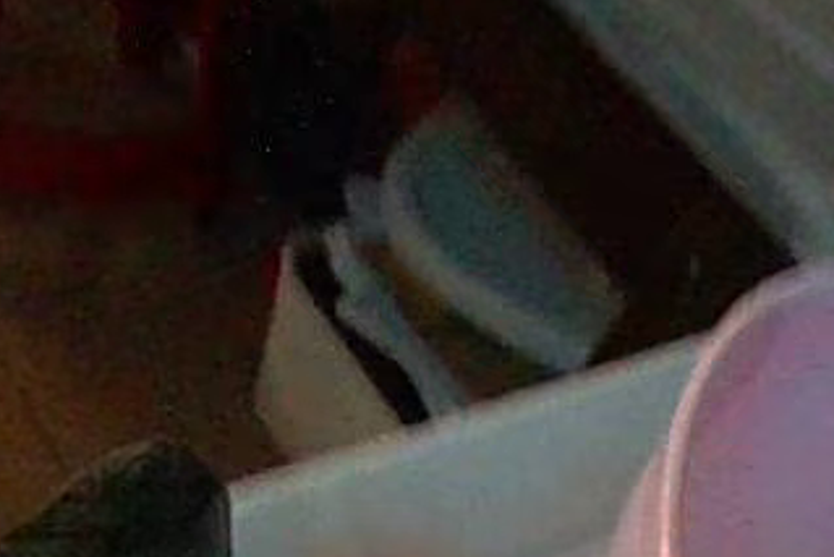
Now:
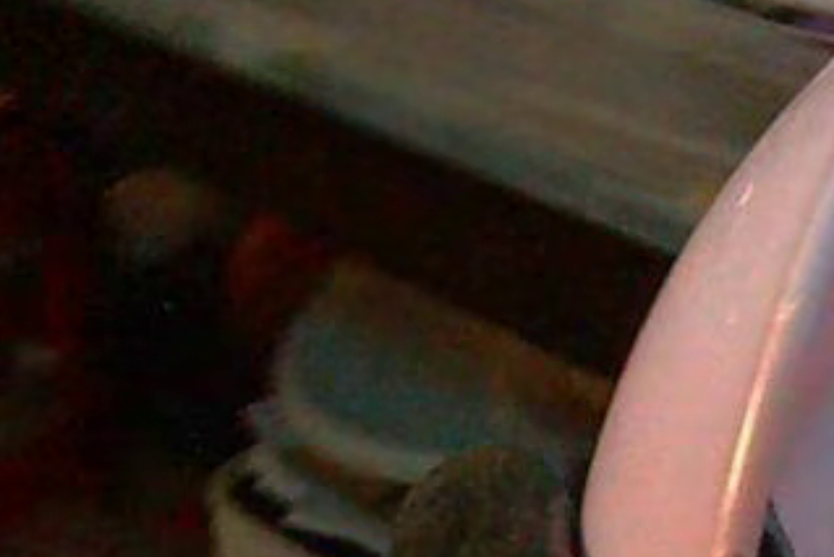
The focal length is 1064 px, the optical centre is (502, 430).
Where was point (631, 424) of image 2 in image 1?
moved
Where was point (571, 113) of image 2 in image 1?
out of view
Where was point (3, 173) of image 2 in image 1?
out of view
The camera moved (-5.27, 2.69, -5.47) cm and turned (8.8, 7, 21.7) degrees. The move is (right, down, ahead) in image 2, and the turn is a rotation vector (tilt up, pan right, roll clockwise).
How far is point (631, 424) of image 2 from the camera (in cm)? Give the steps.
In image 1: it moved, so can't triangulate
Depth ~ 7.9 cm
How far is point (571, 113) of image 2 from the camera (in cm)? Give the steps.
In image 1: out of view, so can't triangulate
Depth ~ 47.4 cm
